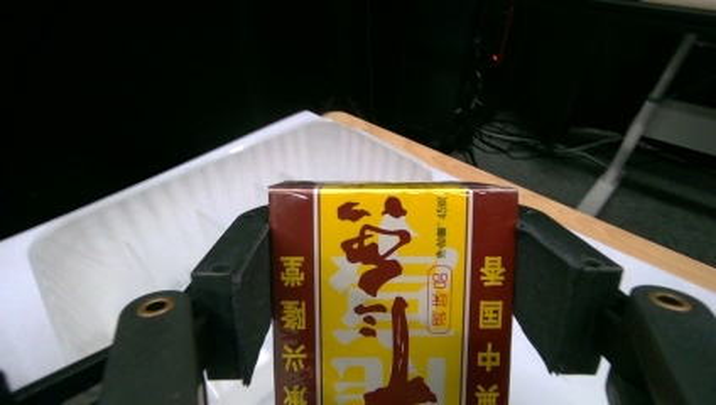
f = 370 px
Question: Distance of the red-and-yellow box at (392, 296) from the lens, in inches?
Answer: about 3 in

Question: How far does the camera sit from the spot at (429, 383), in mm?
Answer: about 86 mm

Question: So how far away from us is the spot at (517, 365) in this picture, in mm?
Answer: about 253 mm

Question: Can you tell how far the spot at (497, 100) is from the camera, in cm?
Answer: about 188 cm

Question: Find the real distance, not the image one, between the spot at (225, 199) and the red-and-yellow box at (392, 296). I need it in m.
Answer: about 0.25 m

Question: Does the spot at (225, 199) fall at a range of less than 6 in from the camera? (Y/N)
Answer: N

